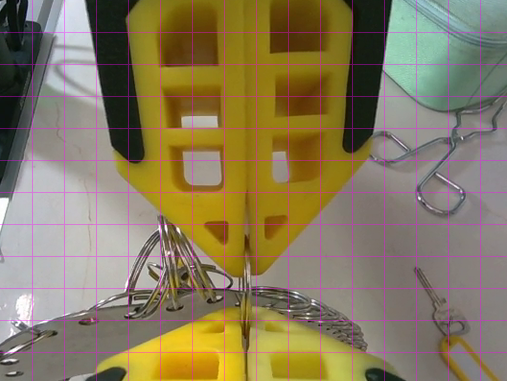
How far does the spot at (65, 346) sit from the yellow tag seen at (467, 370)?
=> 25.0cm
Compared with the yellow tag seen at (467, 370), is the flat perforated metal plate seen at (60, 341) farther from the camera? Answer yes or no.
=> no
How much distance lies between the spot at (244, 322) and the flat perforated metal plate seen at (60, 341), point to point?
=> 5.6cm
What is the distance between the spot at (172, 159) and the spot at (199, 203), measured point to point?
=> 1.1cm
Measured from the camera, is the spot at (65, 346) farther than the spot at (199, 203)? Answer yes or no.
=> yes
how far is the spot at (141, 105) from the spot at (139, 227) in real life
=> 20.6cm
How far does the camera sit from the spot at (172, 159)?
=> 7.6cm
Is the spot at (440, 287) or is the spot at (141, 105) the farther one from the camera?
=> the spot at (440, 287)
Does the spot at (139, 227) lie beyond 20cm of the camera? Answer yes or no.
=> yes
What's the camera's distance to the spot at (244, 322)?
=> 8.1cm
